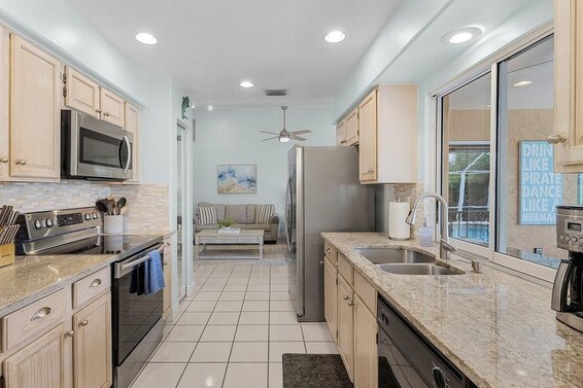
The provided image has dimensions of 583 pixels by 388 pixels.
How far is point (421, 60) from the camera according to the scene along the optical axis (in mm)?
2093

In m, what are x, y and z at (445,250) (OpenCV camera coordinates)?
(0.90, 0.33, 1.84)

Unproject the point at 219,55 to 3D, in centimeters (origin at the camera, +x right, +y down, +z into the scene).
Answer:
(-62, -120, 269)

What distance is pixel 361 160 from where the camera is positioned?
2.97 meters

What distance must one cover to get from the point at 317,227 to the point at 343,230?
26cm

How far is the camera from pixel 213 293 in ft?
12.8

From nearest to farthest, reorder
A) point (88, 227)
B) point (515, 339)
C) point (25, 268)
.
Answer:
point (515, 339)
point (25, 268)
point (88, 227)

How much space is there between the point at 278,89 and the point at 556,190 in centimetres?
289

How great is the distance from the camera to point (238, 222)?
7.37 meters

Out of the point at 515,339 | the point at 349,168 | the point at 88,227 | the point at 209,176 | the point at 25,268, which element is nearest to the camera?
the point at 515,339

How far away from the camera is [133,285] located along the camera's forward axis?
214cm

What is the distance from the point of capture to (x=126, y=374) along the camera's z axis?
6.69ft

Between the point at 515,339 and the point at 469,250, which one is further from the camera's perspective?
the point at 469,250

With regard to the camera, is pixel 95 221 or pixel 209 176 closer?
pixel 95 221

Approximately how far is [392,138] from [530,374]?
208 centimetres

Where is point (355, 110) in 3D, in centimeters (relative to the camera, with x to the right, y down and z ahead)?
(65, -84, 316)

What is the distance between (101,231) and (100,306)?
1.28 meters

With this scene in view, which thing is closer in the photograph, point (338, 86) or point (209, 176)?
point (338, 86)

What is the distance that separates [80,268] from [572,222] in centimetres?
209

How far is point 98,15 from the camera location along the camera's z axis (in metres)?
2.07

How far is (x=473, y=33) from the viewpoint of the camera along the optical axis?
1.72m

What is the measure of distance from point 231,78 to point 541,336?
3.20m

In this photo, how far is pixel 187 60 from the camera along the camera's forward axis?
2792 millimetres
